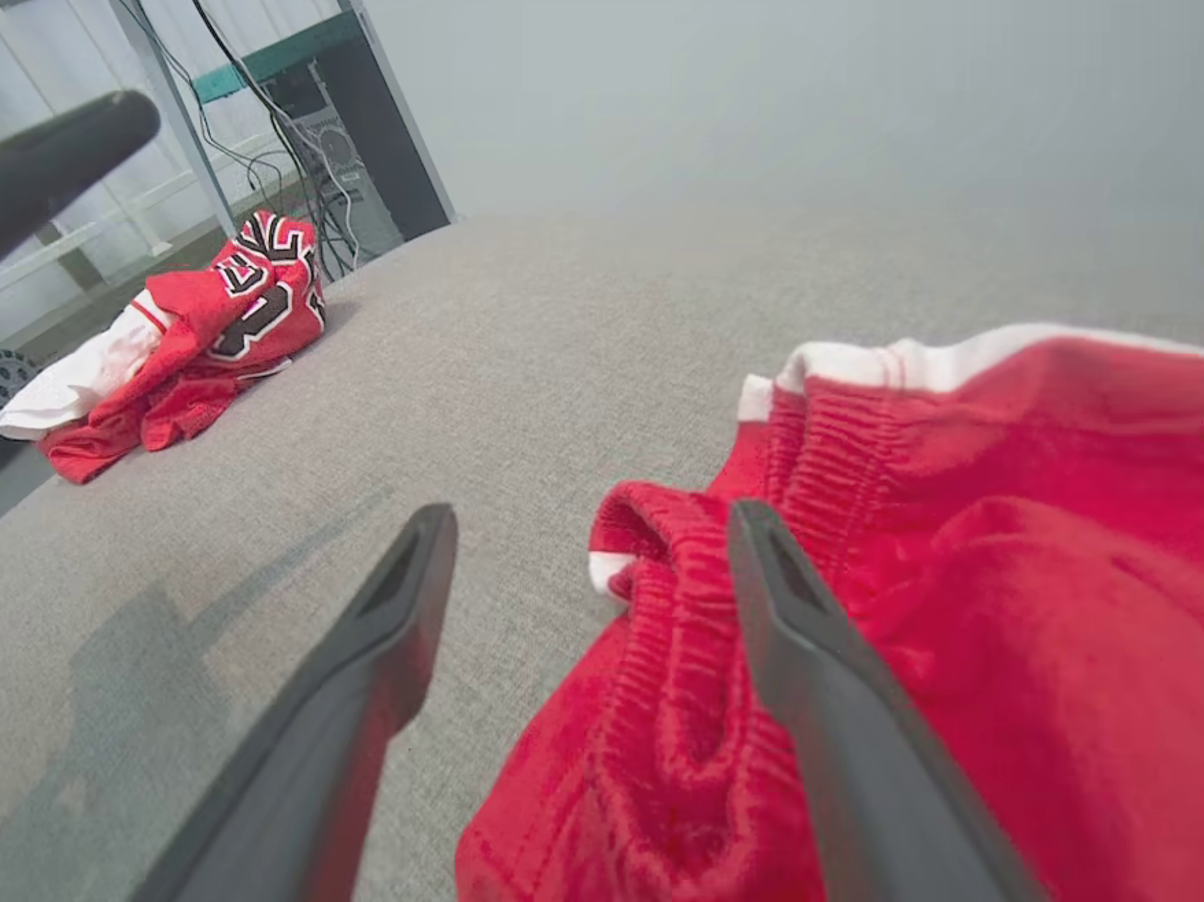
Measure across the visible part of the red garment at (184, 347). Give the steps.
True size ≈ 19.4 cm
Edges: (48, 456), (314, 244)
Size in the image = sqrt((314 - 48)^2 + (456 - 244)^2) = 340 px
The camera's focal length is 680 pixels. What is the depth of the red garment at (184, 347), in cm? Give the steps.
Depth = focal length * true size / size in the image = 680 * 19.4 / 340 = 38.8 cm
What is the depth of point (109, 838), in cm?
18.9
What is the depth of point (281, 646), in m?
0.214
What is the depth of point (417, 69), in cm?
84.1
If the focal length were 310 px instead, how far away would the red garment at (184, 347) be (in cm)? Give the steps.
Depth = focal length * true size / size in the image = 310 * 19.4 / 340 = 17.7 cm
